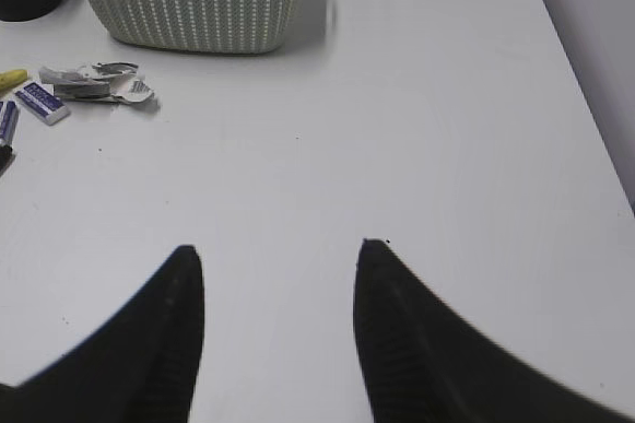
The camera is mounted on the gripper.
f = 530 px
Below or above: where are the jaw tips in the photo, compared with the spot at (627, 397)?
Above
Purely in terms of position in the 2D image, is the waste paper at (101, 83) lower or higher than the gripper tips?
Higher
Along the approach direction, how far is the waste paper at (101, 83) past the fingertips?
34.5 centimeters
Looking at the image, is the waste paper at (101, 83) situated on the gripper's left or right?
Left
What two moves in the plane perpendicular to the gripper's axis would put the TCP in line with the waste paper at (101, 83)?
14.5 centimeters to the left, 4.5 centimeters down
